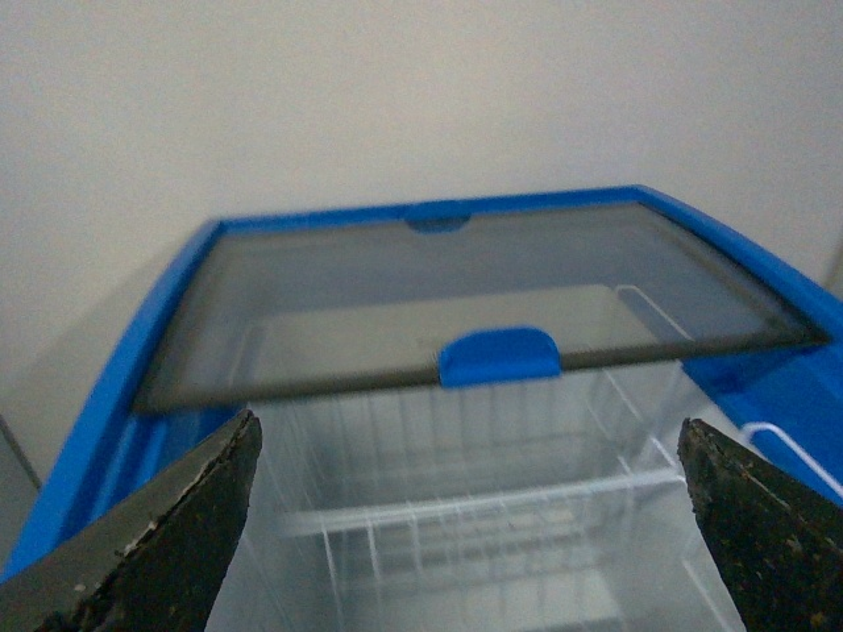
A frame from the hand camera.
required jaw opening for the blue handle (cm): 3
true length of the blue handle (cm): 8
